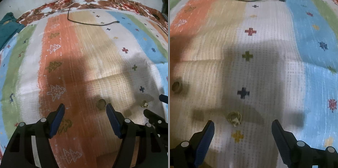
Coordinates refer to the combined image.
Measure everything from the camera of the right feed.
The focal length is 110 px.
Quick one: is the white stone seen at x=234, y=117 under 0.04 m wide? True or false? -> True.
